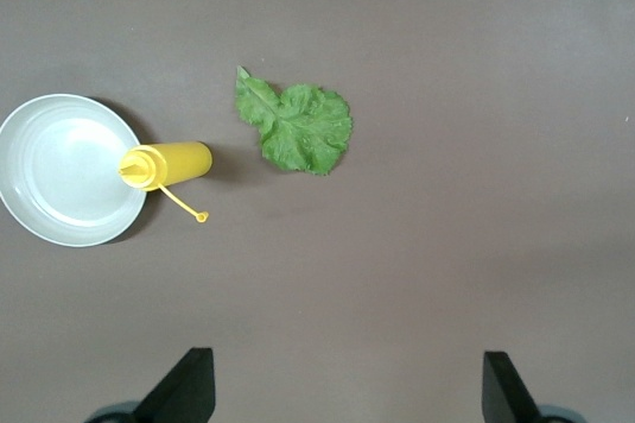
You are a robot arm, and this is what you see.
What depth would a depth sensor at the camera report for the yellow squeeze bottle in centimeters? Digits only.
Answer: 45.9
how far is the yellow squeeze bottle off the gripper centerline, left or right in centimeters? Digits only. Count right as positive.
Answer: -22.1
